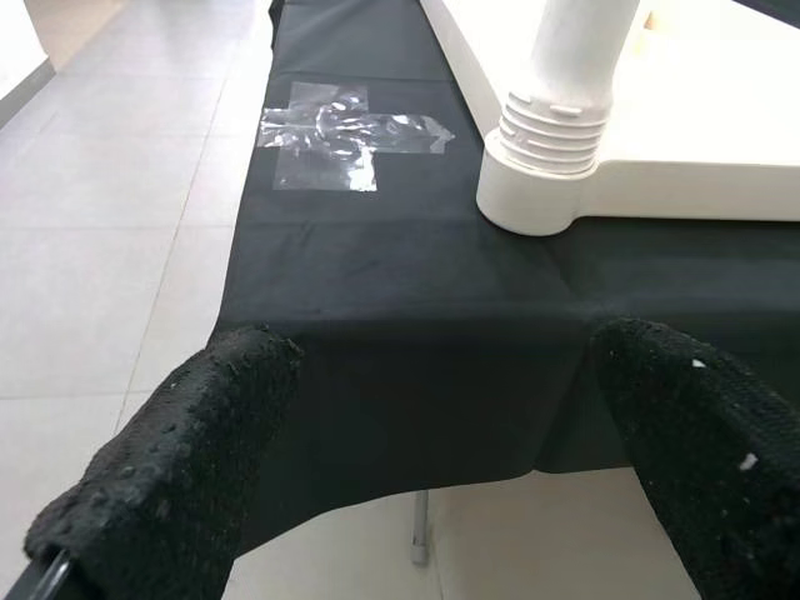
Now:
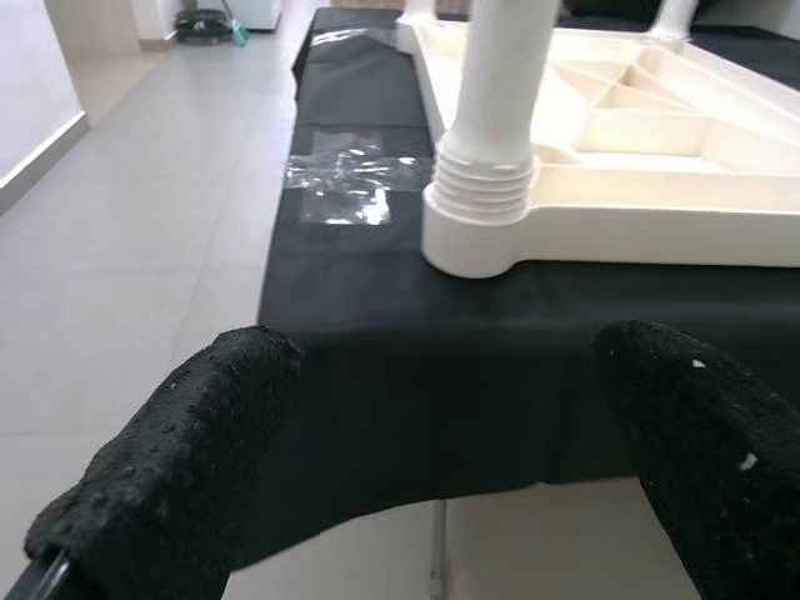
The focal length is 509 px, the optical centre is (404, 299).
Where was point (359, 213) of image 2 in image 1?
[342, 177]
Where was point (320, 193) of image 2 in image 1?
[297, 153]
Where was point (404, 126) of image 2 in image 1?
[392, 78]
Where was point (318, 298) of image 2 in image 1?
[293, 277]
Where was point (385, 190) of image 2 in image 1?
[371, 151]
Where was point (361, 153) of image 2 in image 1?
[343, 107]
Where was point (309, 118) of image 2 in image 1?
[286, 65]
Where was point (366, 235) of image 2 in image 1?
[350, 203]
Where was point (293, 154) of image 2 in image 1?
[267, 107]
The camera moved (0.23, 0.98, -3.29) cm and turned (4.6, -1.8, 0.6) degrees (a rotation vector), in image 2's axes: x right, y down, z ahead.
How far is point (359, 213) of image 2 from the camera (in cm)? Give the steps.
In image 1: (342, 177)
Lens distortion: small
Corrected for the turn = (342, 177) rotated by (-4.6, 1.8, -0.6) degrees = (358, 220)
Disparity in y = 220 - 213 = 7 px, too small to triangulate
Depth by eye ≈ 33.3 cm
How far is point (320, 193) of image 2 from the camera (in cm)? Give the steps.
In image 1: (297, 153)
Lens distortion: small
Corrected for the turn = (297, 153) rotated by (-4.6, 1.8, -0.6) degrees = (314, 198)
Disparity in x = 314 - 320 = -6 px, too small to triangulate
Depth by eye ≈ 35.0 cm
